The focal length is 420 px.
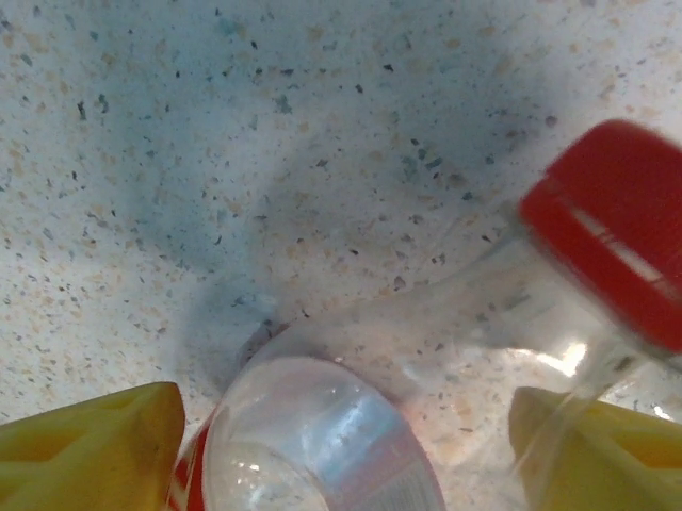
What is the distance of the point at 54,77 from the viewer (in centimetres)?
9.8

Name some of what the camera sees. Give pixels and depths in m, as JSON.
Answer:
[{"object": "bottle", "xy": [309, 448], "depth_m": 0.106}]

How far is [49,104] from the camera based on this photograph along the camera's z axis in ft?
0.333

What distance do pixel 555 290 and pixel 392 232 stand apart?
4.0 cm

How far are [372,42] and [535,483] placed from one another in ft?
0.311

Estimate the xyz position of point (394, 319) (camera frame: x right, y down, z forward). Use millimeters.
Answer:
(14, 17, 107)

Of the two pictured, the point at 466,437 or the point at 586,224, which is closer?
the point at 586,224

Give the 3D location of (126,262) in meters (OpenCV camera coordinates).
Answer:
(-0.061, 0.002, 0.117)

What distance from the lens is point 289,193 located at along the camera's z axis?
9.8 cm

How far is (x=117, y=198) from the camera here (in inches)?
4.28

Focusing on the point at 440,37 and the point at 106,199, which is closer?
the point at 440,37

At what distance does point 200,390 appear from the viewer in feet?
0.435

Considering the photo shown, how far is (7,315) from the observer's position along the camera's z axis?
13.7cm

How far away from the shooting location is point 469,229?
3.66 inches

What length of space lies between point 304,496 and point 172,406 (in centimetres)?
4.6

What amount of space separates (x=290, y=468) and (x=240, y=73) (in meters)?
0.097

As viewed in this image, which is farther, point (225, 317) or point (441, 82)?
point (225, 317)

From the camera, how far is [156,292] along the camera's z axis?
11.9 cm
